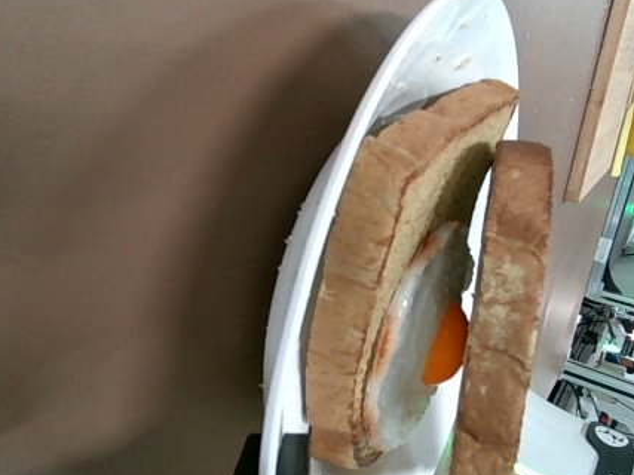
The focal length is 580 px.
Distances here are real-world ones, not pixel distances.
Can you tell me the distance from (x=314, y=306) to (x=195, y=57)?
2.96 inches

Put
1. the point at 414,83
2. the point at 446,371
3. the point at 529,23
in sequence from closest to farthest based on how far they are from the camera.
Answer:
the point at 414,83 → the point at 446,371 → the point at 529,23

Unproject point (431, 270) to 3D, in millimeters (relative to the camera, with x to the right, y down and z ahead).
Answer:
(37, 11, 187)

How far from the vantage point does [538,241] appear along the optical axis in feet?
0.550

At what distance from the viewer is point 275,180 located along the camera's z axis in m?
0.167

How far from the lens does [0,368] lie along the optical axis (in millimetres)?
108

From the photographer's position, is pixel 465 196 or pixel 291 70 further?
pixel 465 196

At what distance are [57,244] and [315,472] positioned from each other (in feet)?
0.418

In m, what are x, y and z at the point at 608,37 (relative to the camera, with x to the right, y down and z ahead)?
(0.299, -0.205, 0.595)

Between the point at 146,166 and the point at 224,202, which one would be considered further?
the point at 224,202

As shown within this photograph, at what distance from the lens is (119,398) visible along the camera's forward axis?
5.41 inches

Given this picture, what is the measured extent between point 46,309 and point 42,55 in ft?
0.159

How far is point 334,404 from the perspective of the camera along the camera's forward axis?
0.172 meters

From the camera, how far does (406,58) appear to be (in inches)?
6.43

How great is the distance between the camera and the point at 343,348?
0.535ft

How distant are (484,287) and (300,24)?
91 mm

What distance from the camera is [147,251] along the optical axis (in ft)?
0.435

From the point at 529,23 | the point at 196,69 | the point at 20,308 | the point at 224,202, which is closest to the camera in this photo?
the point at 20,308

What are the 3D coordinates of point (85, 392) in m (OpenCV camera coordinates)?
(-0.052, 0.035, 0.128)

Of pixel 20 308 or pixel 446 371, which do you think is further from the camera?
pixel 446 371

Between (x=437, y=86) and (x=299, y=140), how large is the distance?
0.056 metres

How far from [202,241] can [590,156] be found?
0.599m

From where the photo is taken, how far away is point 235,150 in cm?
15.0
